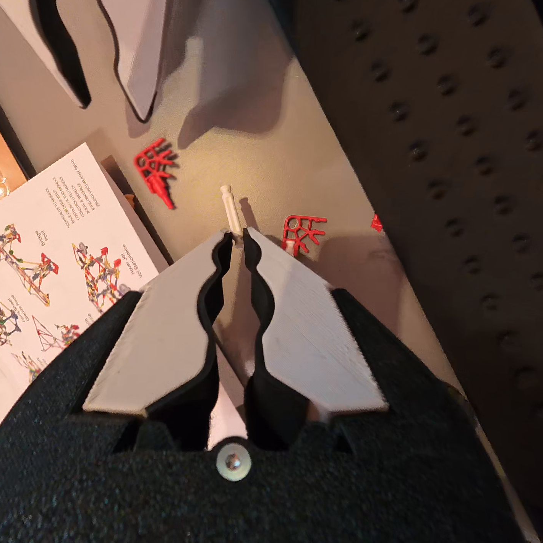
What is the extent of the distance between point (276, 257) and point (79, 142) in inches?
6.34

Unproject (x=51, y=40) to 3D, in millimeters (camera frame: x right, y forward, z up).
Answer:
(-88, 110, 91)

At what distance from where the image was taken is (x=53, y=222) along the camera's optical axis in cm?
16.7

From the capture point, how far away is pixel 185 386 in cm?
6.6

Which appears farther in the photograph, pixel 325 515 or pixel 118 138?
pixel 118 138

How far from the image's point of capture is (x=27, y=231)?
0.168m

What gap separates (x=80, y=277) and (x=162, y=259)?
4.9 cm

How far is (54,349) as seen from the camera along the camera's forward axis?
0.182m

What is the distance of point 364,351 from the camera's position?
0.079 m

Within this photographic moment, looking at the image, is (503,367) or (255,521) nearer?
(255,521)

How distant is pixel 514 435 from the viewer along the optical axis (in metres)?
0.189

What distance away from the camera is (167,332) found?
7.9 centimetres

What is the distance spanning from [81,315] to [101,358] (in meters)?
0.131

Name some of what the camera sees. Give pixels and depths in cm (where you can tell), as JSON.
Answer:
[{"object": "black perforated board", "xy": [449, 136], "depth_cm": 16.0}, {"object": "white rod stub", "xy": [290, 246]}, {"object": "short white rod", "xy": [230, 210], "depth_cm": 14.8}, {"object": "open instruction booklet", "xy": [32, 255], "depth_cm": 17.0}]

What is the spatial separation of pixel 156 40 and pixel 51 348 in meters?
0.182

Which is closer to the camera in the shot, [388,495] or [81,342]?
[388,495]

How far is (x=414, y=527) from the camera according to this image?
0.048 meters

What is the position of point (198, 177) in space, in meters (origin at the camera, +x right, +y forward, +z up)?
(-0.046, 0.183, 0.058)
